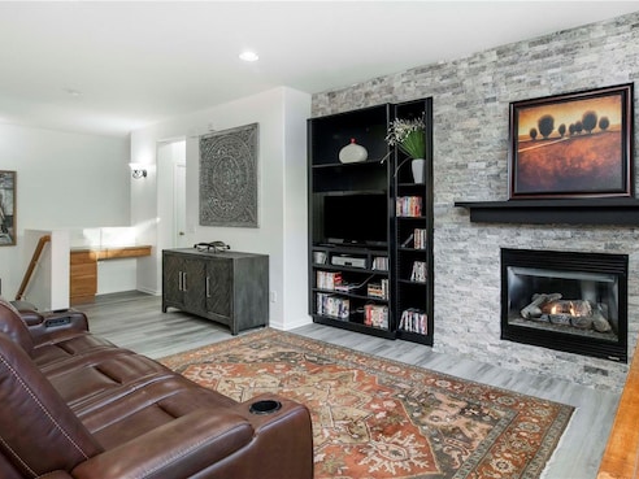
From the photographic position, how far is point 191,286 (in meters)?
4.97

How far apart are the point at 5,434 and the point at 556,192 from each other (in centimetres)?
327

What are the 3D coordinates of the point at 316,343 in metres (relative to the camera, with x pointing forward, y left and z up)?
(4.01, 0.03, -0.97)

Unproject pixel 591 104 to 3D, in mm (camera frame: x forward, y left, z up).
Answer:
(2914, -1882, 934)

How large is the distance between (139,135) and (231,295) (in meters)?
3.74

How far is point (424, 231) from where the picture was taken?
12.9ft

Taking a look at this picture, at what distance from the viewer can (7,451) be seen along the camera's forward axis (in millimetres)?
932

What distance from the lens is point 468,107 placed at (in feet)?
11.7

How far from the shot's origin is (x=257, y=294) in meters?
4.62

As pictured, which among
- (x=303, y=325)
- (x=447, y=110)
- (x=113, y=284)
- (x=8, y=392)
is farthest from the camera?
(x=113, y=284)

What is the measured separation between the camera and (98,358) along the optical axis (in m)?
2.16

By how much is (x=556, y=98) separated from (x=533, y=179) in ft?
1.96

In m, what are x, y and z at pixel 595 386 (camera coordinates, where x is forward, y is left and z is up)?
(2.98, -1.95, -1.04)

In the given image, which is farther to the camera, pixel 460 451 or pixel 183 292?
pixel 183 292

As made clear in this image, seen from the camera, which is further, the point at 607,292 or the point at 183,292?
the point at 183,292

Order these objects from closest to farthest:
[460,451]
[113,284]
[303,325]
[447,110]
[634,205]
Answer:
[460,451] < [634,205] < [447,110] < [303,325] < [113,284]

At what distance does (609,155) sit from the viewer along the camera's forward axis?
112 inches

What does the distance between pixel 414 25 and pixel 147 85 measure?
2.87 metres

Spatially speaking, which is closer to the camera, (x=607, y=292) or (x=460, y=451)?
(x=460, y=451)

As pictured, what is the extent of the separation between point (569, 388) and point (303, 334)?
7.79 ft

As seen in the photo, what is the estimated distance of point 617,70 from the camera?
113 inches

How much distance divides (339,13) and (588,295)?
267 centimetres

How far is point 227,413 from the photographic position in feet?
4.21
